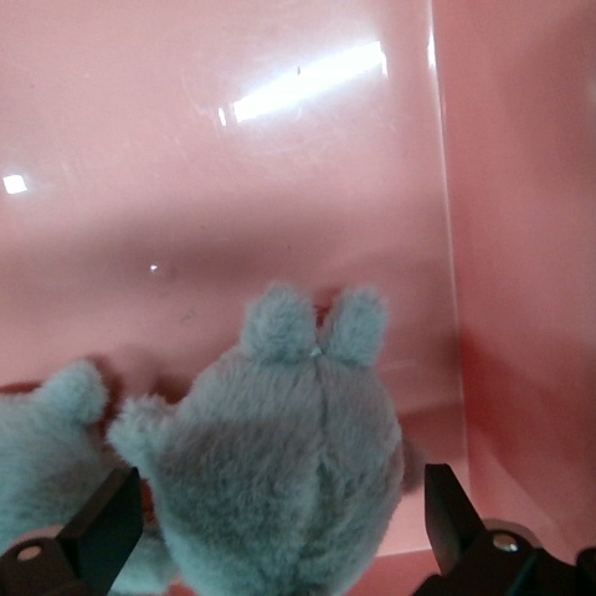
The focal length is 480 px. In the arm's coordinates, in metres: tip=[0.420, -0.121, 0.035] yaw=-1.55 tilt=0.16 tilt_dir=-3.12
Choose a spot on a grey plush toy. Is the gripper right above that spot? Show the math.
Grey plush toy: at (275, 446)
Spot straight below the gripper: (282, 474)
Gap right in the image ≈ -0.001 m
Gap up in the image ≈ 0.024 m
Image right, in the arm's axes = (cos(yaw), sin(yaw)) = (cos(-1.55), sin(-1.55)) = (0.021, -1.000)
Image up, in the arm's axes = (-sin(yaw), cos(yaw)) = (1.000, 0.021)
Move = gap right * image right + gap up * image up = -0.001 * (0.021, -1.000) + 0.024 * (1.000, 0.021) = (0.024, 0.002) m
Target = tip + move = (0.420, -0.121) + (0.024, 0.002) = (0.444, -0.119) m
Distance to move = sqrt(0.024^2 + 0.002^2) = 0.024 m
Lined up (within 0.02 m)? 0.024 >= 0.02, so no
